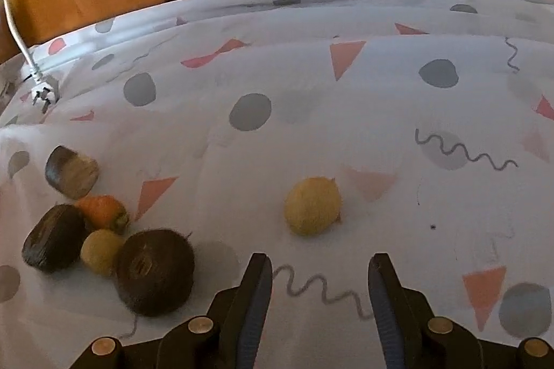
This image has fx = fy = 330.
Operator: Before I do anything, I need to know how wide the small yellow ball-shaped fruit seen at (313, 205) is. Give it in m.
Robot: Approximately 0.028 metres.
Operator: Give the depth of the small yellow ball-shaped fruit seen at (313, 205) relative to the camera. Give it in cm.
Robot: About 15.3 centimetres from the camera.
